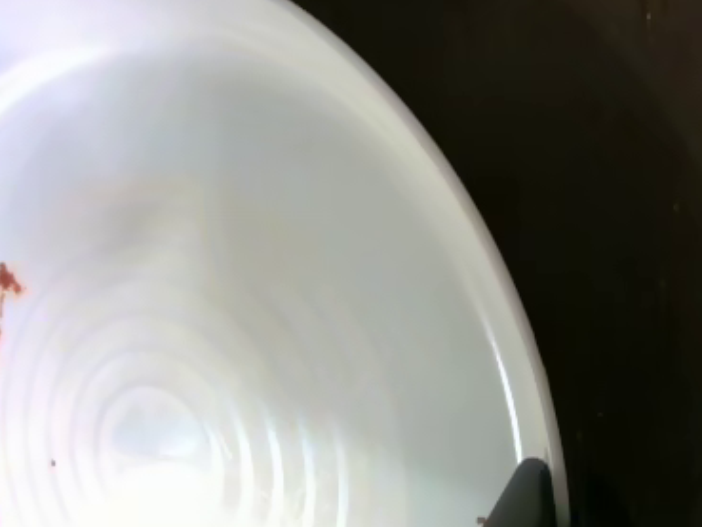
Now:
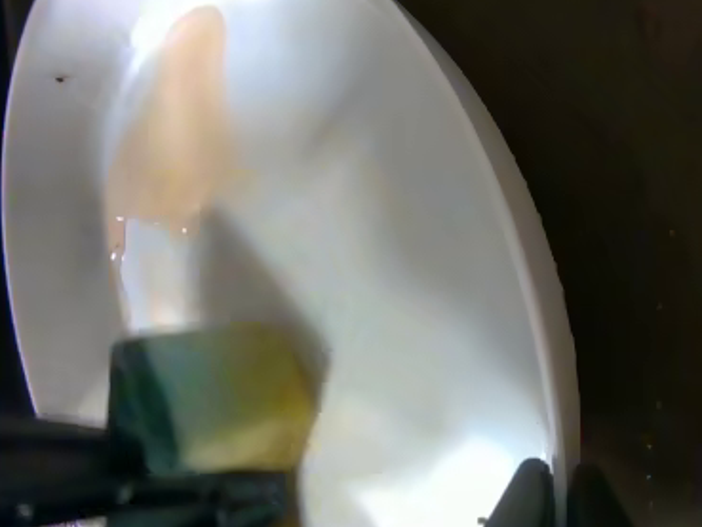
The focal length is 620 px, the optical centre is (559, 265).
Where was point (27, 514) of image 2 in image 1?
moved
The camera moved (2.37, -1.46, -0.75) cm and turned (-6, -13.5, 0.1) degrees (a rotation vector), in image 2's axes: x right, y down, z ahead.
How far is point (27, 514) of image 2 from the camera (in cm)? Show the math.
In image 1: it moved, so can't triangulate
Depth by eye ≈ 11.8 cm
